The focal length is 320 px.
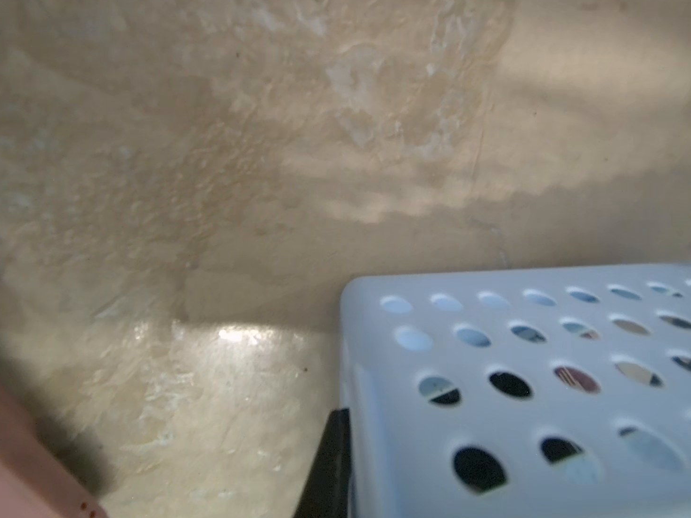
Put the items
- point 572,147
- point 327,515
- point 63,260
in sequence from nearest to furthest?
1. point 327,515
2. point 63,260
3. point 572,147

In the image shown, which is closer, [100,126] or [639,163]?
[100,126]

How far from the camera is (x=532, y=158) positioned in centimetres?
10.7

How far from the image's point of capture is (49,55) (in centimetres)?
6.6

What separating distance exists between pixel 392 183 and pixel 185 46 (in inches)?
2.43

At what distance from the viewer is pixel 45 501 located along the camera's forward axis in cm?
8.9

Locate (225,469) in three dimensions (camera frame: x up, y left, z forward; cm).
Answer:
(-7.4, 4.5, 12.4)

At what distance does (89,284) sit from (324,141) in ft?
0.234

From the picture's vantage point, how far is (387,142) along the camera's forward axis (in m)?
0.092

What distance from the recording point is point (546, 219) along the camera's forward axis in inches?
4.67

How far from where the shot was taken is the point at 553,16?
0.091 m

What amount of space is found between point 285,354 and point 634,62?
0.155 m

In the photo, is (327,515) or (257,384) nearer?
(327,515)

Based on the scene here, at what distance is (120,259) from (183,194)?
2.3 centimetres

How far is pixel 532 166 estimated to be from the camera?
10.9 centimetres

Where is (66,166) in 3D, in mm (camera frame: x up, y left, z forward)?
(20, 64, 75)

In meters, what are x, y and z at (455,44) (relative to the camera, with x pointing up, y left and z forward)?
(0.058, -0.032, 0.087)

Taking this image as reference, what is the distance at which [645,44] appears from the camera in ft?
0.338

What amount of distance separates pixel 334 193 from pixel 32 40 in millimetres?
71

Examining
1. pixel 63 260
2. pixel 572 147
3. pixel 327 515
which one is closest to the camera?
pixel 327 515

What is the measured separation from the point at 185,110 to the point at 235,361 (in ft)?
0.235

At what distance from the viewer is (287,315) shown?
105 mm

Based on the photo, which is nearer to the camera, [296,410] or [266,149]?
[266,149]
